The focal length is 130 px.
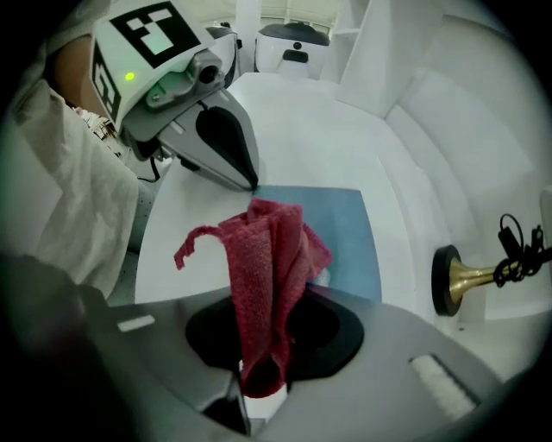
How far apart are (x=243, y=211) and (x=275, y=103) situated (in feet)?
1.007

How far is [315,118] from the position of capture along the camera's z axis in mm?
250

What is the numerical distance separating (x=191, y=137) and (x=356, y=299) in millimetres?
171

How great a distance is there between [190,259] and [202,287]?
3.2cm

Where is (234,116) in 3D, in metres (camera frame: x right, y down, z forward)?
(-0.046, -0.107, 0.114)

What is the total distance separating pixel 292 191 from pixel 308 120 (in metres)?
0.204

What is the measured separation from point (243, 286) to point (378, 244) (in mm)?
175

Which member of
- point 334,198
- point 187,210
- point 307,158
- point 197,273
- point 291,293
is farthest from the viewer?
point 307,158

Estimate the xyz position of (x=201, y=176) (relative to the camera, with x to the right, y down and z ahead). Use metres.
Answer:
(-0.103, -0.055, 0.156)

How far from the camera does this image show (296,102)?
0.279 meters

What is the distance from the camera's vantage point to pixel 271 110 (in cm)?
24.6

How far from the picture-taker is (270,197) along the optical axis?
0.153 meters

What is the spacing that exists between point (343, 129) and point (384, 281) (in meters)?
0.308

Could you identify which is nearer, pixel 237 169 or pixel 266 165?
pixel 237 169

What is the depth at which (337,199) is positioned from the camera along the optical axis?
0.162 meters

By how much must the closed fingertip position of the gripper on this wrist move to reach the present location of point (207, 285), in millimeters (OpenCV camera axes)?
(-63, 14, 5)

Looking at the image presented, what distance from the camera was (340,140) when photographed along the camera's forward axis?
0.226m

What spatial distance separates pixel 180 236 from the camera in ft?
0.408

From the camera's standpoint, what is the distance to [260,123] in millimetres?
217

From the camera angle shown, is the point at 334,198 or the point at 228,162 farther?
the point at 334,198

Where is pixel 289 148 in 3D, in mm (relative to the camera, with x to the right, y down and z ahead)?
(18, -113, 196)

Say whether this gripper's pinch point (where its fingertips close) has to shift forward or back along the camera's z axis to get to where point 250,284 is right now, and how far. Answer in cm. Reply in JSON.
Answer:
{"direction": "back", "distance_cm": 4.2}

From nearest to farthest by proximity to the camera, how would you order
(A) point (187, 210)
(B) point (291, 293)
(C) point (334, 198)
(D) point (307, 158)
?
1. (B) point (291, 293)
2. (A) point (187, 210)
3. (C) point (334, 198)
4. (D) point (307, 158)

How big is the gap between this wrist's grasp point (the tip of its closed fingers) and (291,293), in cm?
3.6

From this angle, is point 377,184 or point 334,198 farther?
point 377,184

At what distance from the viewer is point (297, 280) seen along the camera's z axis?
7.9cm

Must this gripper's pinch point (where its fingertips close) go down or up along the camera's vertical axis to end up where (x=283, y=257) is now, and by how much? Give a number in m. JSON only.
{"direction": "up", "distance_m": 0.027}
